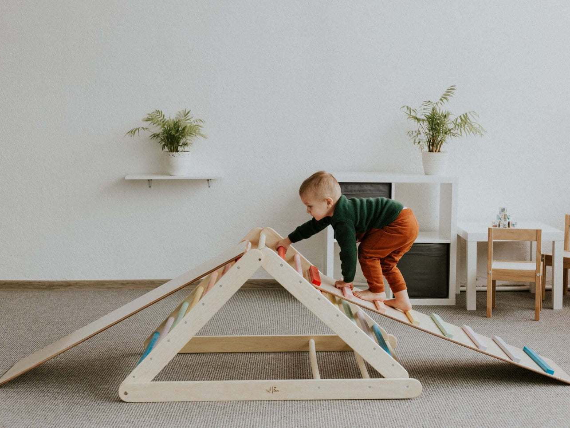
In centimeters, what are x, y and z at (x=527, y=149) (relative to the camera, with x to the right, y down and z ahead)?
(173, -46, 362)

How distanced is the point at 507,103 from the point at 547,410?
232 centimetres

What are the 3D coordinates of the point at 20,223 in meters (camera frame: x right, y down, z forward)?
(-1.89, 0.07, 3.69)

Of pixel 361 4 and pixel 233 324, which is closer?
pixel 233 324

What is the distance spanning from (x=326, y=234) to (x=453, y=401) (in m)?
1.58

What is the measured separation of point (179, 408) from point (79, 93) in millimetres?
2476

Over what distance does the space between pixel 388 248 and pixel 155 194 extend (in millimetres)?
1935

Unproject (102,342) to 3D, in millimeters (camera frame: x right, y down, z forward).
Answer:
(-946, 668, 2671)

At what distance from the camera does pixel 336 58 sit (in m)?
3.55

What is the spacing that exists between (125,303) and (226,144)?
1279 millimetres

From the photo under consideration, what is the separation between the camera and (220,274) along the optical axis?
92.9 inches

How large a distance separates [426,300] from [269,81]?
1825mm

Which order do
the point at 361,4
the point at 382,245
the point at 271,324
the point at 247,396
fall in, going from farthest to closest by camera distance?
the point at 361,4 > the point at 271,324 > the point at 382,245 > the point at 247,396

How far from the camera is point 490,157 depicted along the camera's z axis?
3624mm

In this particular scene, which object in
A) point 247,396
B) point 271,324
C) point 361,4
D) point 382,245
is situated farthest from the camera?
point 361,4

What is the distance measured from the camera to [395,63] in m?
3.55

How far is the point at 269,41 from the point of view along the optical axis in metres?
3.55

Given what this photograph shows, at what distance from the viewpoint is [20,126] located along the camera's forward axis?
3.62 meters

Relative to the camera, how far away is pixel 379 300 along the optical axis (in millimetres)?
2240

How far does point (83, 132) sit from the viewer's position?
362cm

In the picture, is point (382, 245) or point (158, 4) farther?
point (158, 4)

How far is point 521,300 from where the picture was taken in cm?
343
